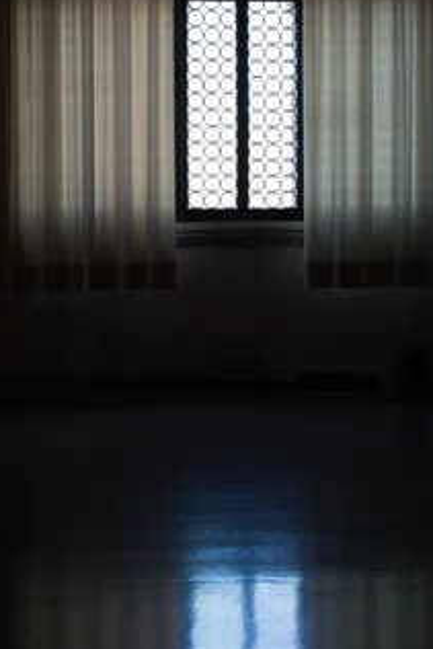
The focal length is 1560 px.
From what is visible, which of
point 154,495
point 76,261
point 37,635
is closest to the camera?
point 37,635

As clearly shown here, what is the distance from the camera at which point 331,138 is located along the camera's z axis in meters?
12.9

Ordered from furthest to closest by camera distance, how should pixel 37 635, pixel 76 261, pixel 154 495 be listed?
1. pixel 76 261
2. pixel 154 495
3. pixel 37 635

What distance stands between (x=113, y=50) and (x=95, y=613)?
8670mm

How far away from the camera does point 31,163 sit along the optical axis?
12854mm

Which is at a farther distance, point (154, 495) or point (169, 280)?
point (169, 280)

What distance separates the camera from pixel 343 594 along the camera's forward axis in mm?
5017

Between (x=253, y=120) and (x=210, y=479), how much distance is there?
6.37 metres

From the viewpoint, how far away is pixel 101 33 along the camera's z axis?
1286 centimetres

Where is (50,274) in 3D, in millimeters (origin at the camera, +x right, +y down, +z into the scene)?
(-1368, -414, 12849)

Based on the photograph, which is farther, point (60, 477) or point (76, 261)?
point (76, 261)

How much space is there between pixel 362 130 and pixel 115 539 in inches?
293

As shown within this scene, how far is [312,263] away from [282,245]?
439mm

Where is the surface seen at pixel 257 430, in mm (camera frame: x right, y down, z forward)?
(261, 671, 9930)

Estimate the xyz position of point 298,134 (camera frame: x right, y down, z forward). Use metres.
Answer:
(0.71, -1.65, 13.47)

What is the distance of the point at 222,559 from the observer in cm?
561

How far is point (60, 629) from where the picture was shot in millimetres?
4568

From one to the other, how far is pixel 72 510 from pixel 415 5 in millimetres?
7351

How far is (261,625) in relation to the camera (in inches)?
182

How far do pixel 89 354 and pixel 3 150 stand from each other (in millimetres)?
1825

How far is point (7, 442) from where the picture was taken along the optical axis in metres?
9.29

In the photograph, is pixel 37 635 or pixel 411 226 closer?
pixel 37 635

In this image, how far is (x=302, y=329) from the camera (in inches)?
517
